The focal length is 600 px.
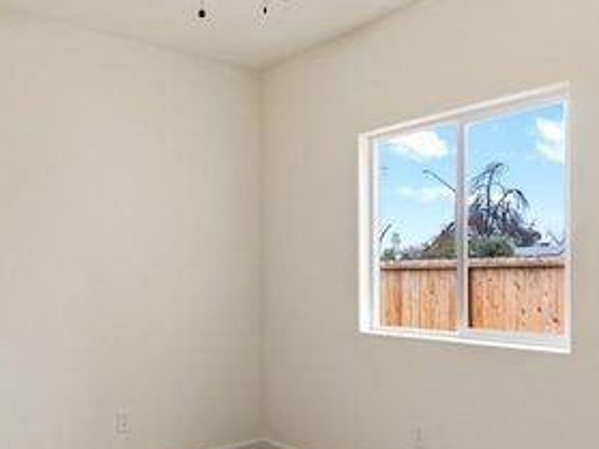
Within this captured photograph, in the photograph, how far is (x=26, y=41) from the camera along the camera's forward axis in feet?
10.5

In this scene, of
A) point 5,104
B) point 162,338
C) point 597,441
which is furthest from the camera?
point 162,338

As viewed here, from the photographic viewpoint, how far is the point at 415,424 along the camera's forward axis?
3.25m

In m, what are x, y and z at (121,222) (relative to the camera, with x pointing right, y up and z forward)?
(-1.08, 0.01, 3.53)

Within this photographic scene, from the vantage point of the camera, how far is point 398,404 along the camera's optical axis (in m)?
3.34

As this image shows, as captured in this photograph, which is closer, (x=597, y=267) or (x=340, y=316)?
(x=597, y=267)

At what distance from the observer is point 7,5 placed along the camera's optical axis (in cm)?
312

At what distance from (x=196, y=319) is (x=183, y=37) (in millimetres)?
1739

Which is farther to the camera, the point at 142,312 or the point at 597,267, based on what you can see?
the point at 142,312

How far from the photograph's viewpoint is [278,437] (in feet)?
13.3

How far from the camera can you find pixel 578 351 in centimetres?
269

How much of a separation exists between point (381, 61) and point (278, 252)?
4.53 ft

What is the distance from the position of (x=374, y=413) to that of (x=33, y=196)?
2.26 m

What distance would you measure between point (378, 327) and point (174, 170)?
5.23 ft

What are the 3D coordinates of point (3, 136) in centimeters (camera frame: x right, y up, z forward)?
(-158, 46, 307)

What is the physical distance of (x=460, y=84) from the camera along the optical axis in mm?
3193

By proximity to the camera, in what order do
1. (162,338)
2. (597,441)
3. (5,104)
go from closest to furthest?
(597,441) < (5,104) < (162,338)

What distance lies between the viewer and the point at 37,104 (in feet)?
10.6

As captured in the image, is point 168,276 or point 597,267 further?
point 168,276

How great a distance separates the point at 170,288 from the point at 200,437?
998 mm

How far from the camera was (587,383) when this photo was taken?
2656 mm

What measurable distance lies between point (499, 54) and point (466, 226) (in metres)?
0.83

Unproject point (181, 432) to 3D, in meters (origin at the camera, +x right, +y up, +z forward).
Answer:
(-0.76, -1.33, 3.69)
